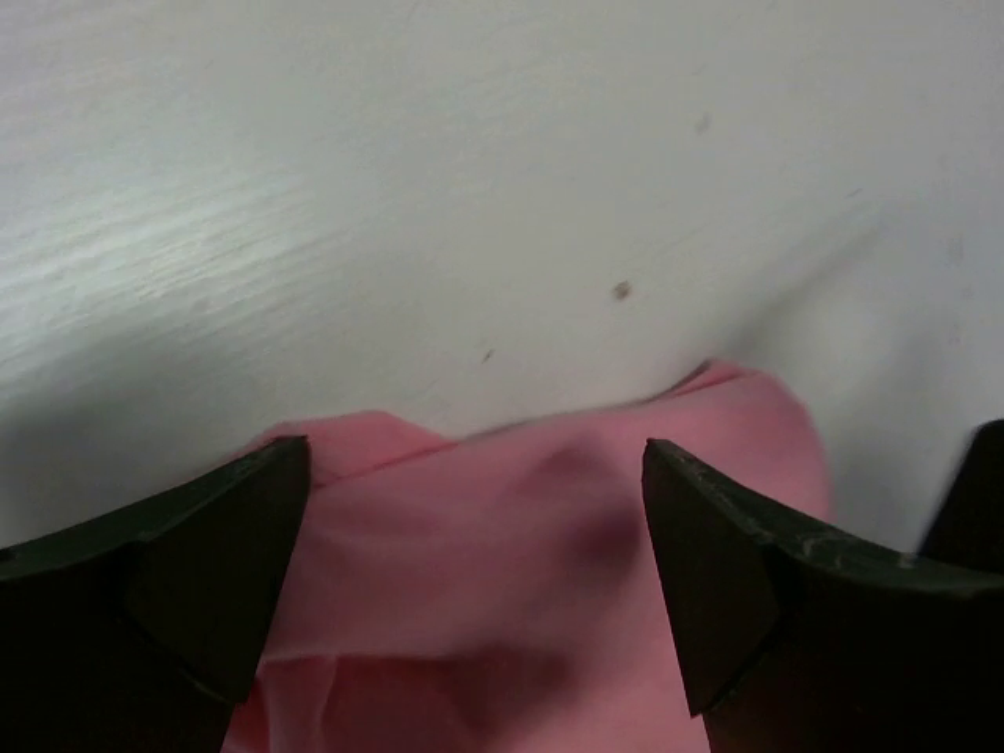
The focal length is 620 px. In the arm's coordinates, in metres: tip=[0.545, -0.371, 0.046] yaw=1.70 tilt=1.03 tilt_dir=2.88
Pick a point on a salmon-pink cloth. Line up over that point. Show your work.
Salmon-pink cloth: pixel (472, 607)
Going straight down, the gripper lands at: (434, 446)
Error right in the image ≈ 0.007 m
Error up in the image ≈ -0.041 m
Image right, in the arm's axes = (cos(yaw), sin(yaw)) = (cos(1.70), sin(1.70)) = (-0.129, 0.992)
Image up, in the arm's axes = (-sin(yaw), cos(yaw)) = (-0.992, -0.129)
Move = error right × image right + error up × image up = 0.007 × (-0.129, 0.992) + (-0.041) × (-0.992, -0.129) = (0.040, 0.012) m
Target = tip + move = (0.545, -0.371) + (0.040, 0.012) = (0.585, -0.359) m
Distance to move = √(0.040² + 0.012²) = 0.042 m
Lined up already (within 0.02 m)? 0.042 ≥ 0.02, so no
